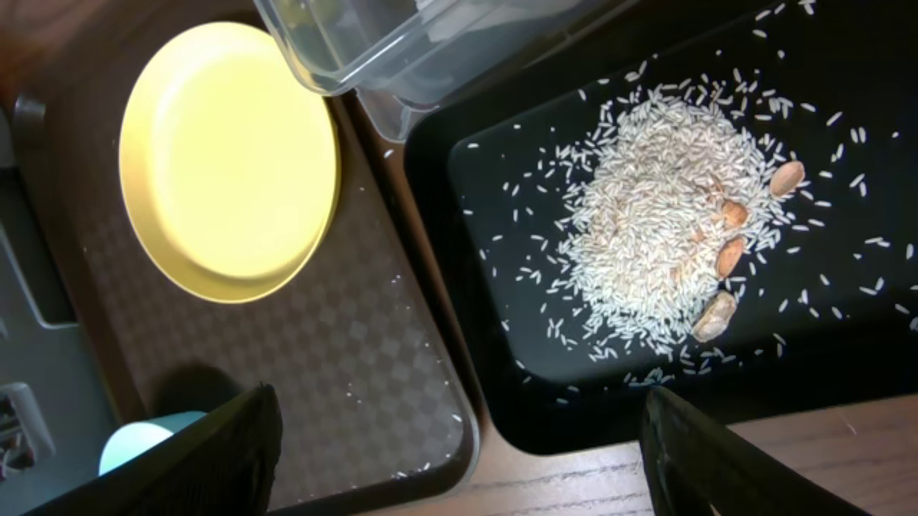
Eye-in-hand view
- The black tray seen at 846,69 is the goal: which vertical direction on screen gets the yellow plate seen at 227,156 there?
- Up
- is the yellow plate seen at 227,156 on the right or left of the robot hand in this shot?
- Left
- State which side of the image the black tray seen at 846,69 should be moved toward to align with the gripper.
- Left
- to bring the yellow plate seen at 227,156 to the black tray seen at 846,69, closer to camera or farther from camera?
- Closer
